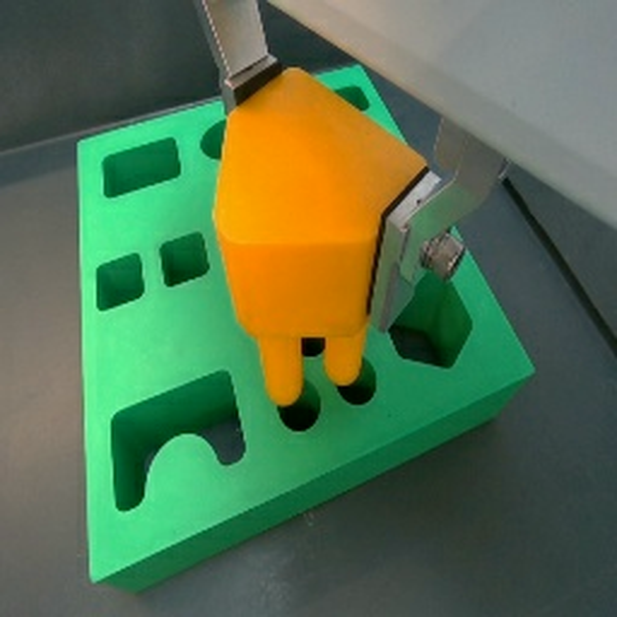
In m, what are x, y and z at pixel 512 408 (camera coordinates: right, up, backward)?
(0.138, -0.049, -0.245)

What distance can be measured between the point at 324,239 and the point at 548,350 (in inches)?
8.97

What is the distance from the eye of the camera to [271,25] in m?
0.366

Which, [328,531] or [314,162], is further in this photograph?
[328,531]

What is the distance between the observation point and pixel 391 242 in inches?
4.47

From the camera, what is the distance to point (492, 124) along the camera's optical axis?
0.222ft

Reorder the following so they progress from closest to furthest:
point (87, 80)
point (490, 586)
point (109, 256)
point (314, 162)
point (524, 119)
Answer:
point (524, 119) → point (314, 162) → point (490, 586) → point (109, 256) → point (87, 80)

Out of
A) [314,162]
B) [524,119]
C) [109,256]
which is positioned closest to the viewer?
[524,119]

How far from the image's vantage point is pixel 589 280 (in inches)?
10.78

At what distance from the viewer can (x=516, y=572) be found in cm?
20.6

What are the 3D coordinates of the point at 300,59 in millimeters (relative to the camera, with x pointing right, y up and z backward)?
(-2, 195, -389)

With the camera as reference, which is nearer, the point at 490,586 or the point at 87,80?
the point at 490,586

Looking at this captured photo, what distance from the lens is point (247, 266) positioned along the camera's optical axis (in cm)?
11.7

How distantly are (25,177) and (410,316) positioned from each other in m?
0.341

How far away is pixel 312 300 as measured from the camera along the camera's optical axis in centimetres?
12.7

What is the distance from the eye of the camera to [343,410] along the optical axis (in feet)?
0.628

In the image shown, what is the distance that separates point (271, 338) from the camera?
0.151 meters

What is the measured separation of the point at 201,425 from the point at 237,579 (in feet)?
0.224

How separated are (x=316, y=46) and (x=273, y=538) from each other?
0.350m

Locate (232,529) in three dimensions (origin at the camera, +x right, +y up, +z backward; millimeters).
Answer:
(-34, -81, -183)

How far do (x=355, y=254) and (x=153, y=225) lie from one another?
0.172 meters

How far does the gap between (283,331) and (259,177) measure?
0.138 ft

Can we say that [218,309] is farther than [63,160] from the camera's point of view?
No
